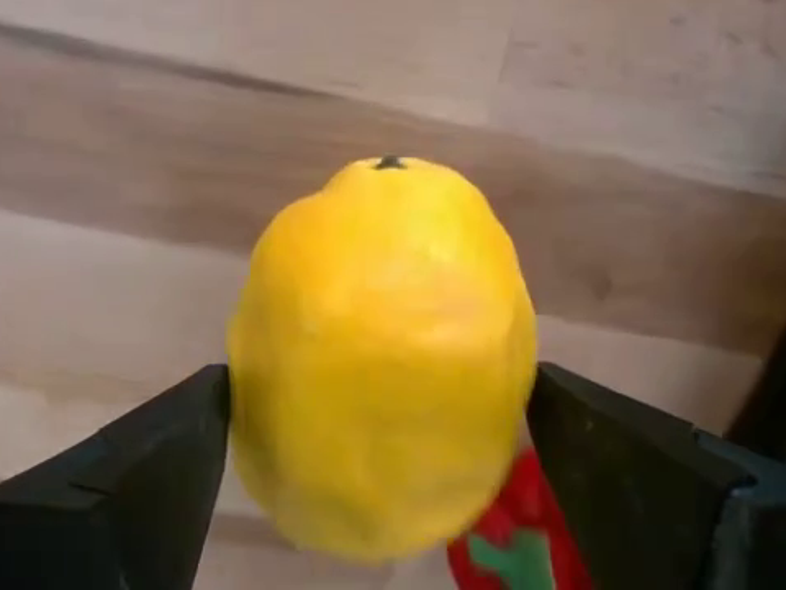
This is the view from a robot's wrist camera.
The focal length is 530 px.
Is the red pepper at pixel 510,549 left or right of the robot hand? right
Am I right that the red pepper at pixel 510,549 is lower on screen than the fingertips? yes
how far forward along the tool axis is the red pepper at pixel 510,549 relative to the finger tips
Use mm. 15 millimetres
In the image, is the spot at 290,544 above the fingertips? no
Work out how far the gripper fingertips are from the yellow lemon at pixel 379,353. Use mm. 25 millimetres
